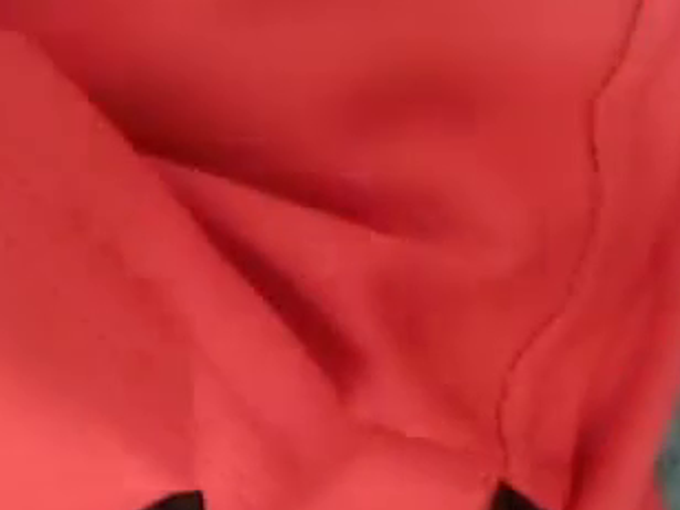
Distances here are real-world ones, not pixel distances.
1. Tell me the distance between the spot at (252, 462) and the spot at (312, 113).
Around 6 centimetres.
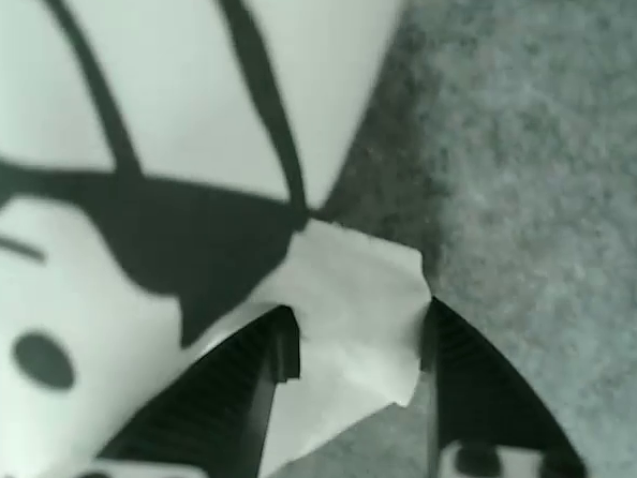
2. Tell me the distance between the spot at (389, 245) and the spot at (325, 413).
Around 5 centimetres.
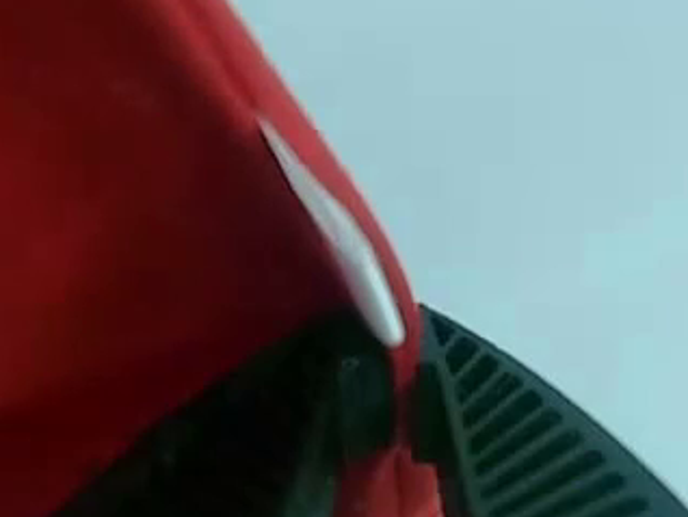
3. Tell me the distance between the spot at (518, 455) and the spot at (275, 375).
Around 3 centimetres.
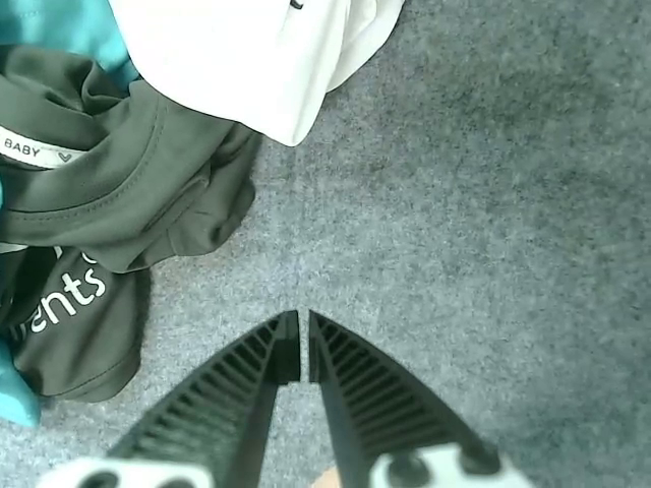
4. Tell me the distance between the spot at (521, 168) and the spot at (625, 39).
Around 7 centimetres.
